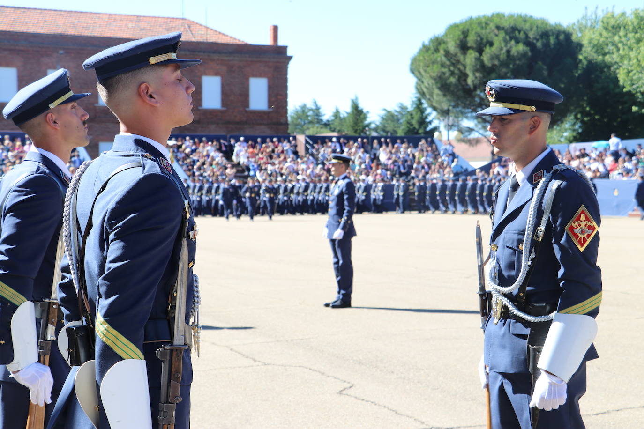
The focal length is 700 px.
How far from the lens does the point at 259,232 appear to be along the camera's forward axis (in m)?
20.6

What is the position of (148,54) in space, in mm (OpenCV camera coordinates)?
(-561, -518, 2262)

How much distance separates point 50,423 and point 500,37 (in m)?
51.9

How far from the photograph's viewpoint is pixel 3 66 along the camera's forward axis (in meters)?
40.7

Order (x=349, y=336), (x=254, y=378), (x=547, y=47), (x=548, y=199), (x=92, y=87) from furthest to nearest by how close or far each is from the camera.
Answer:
(x=547, y=47) > (x=92, y=87) > (x=349, y=336) > (x=254, y=378) > (x=548, y=199)

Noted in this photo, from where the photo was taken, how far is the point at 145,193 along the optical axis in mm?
2016

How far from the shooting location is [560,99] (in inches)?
129

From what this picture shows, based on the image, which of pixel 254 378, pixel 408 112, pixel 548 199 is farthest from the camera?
pixel 408 112

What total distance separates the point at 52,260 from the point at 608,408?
377 cm

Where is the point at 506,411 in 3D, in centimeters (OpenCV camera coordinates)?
(78, 84, 296)

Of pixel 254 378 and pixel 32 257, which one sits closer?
pixel 32 257

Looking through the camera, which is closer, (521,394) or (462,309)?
(521,394)

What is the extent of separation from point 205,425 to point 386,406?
1269mm

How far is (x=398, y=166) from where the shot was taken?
39.1 meters

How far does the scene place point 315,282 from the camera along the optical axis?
10.6 metres

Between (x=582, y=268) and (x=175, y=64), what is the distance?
171cm

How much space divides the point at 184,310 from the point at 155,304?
0.30ft

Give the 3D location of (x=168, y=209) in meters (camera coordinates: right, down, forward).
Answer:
(-0.45, -0.01, 2.03)

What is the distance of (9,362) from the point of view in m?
2.90

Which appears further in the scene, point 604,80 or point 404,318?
point 604,80

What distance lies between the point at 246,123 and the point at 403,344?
3903 cm

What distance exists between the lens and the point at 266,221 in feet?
89.2

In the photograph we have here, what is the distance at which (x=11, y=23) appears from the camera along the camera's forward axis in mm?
42875
